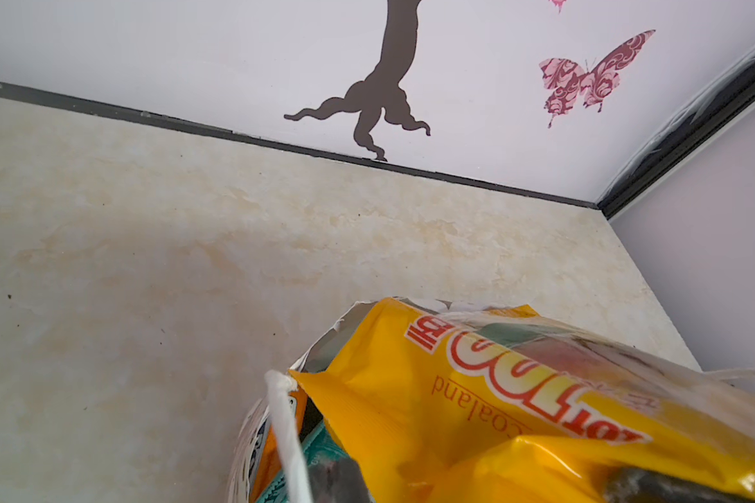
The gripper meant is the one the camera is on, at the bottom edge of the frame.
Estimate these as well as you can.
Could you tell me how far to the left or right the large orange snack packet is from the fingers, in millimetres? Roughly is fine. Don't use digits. right fifty-four millimetres
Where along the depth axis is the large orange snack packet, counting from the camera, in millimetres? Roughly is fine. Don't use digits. one hundred forty-one millimetres
